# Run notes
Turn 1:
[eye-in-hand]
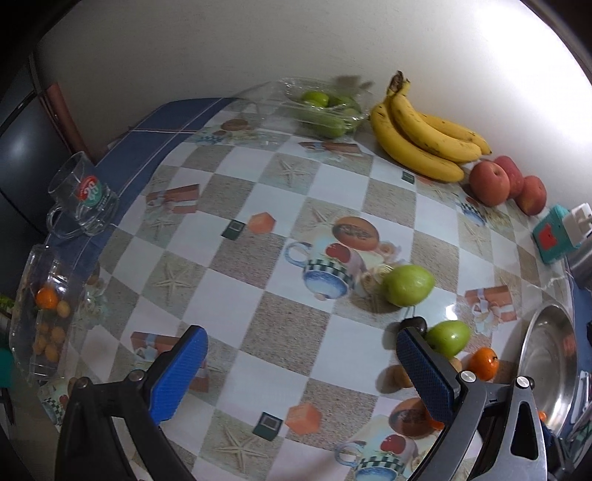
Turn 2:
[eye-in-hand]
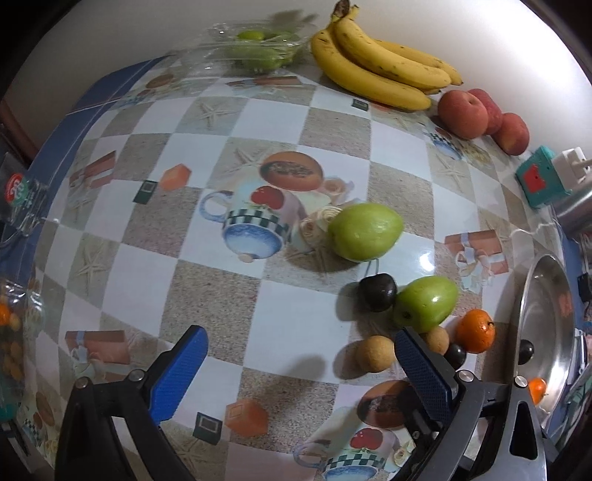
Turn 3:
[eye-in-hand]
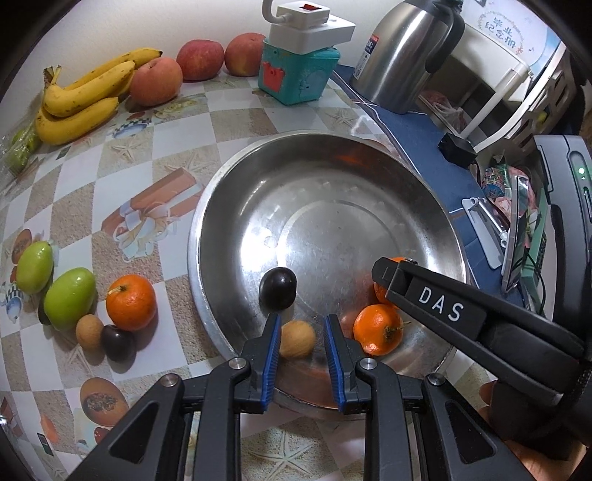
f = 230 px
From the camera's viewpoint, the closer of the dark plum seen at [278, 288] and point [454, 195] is the dark plum seen at [278, 288].
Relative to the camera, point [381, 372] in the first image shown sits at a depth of 18.0 cm.
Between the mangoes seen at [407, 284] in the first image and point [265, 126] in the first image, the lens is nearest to the mangoes seen at [407, 284] in the first image.
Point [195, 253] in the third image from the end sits 23.3 cm from the camera.
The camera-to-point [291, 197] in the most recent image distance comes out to 19.0 cm.
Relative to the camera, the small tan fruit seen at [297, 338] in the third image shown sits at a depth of 13.2 cm.
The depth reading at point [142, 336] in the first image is 18.9 cm.
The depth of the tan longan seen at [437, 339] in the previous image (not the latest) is 13.0 cm.
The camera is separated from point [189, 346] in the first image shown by 8.8 cm.
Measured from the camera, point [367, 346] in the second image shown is 13.1 cm away.
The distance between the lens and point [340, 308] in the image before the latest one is 15.4 cm.
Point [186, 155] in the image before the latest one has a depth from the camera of 17.8 cm.
